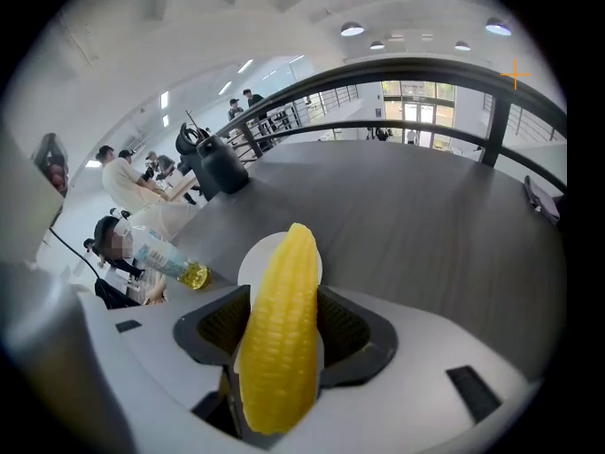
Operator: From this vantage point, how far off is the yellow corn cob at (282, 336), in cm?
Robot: 6.6cm
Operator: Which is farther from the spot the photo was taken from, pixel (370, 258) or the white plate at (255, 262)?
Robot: the white plate at (255, 262)
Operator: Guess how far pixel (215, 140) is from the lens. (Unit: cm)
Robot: 38.4cm
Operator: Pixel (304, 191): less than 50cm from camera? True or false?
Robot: true
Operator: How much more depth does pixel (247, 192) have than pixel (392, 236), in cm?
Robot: 27.7cm
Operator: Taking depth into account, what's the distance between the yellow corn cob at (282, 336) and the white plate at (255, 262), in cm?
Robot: 18.0cm
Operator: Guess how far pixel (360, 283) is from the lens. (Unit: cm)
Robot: 15.3cm
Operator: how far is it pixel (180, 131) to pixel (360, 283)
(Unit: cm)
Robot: 105.4cm
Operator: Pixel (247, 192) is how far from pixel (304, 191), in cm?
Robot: 21.8cm
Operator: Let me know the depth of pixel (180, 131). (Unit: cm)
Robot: 58.9cm
